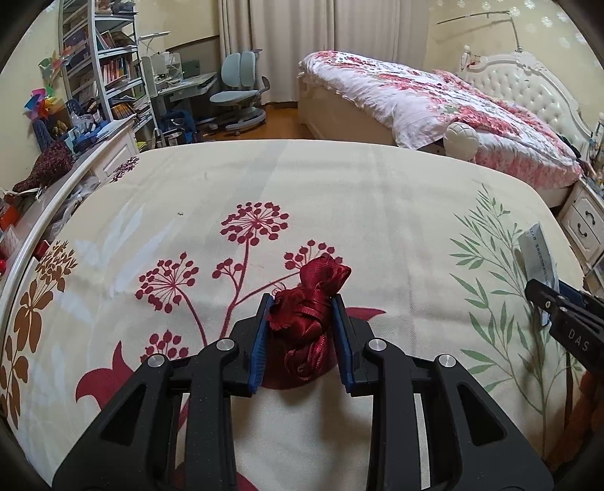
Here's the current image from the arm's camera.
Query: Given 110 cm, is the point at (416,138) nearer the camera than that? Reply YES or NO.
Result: YES
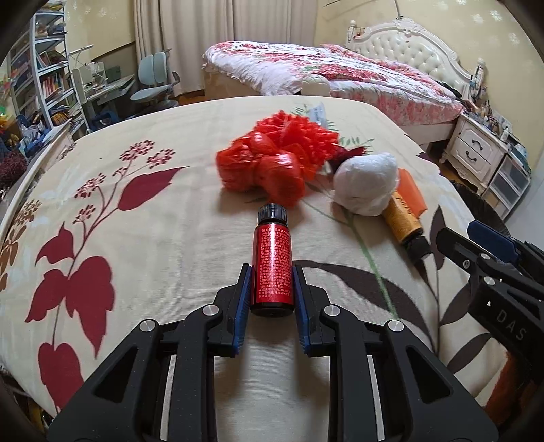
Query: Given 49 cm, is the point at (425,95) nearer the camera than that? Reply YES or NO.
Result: NO
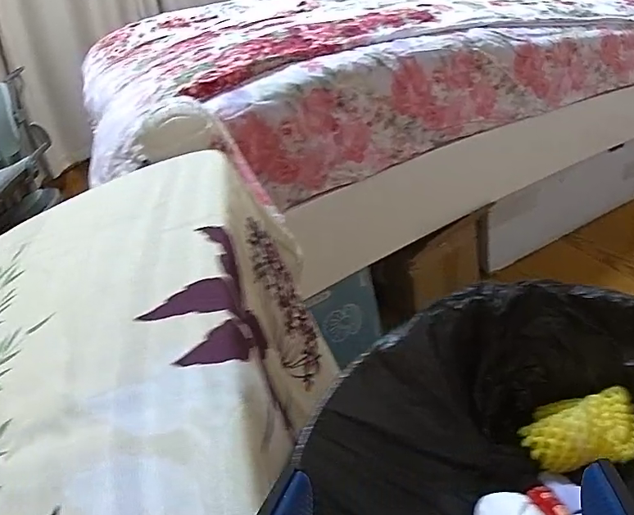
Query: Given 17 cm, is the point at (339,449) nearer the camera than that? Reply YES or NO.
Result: NO
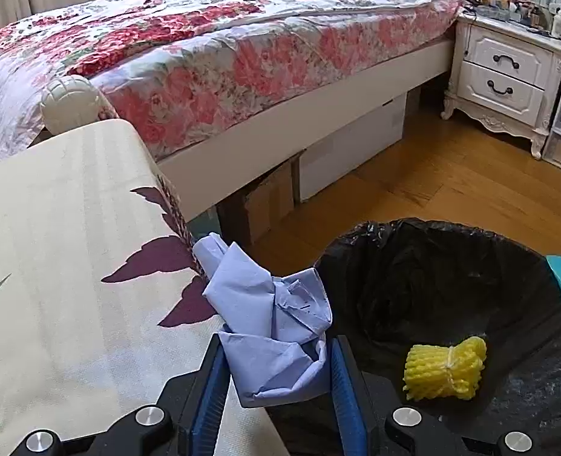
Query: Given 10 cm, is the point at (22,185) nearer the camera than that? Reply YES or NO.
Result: NO
